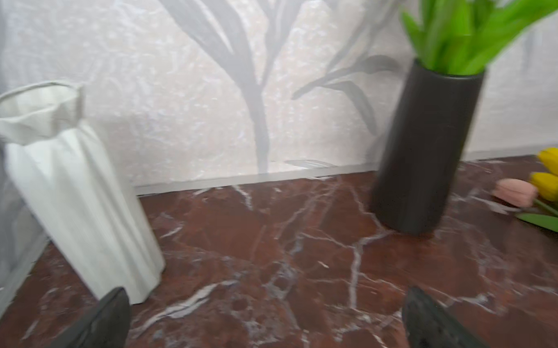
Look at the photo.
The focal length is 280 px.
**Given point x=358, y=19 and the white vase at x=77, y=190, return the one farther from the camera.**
My answer is point x=358, y=19.

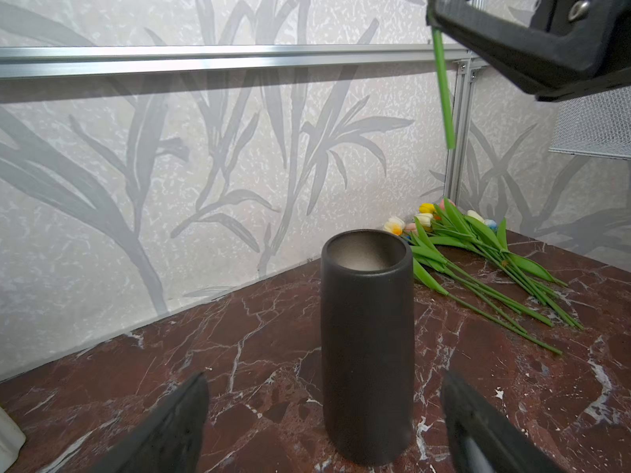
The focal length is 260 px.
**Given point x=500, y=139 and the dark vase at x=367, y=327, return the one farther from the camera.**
My answer is point x=500, y=139.

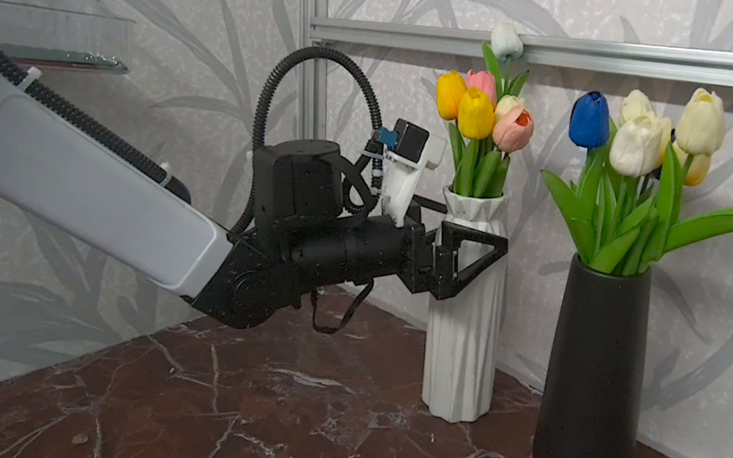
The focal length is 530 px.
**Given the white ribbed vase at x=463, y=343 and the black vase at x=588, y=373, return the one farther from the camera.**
My answer is the white ribbed vase.

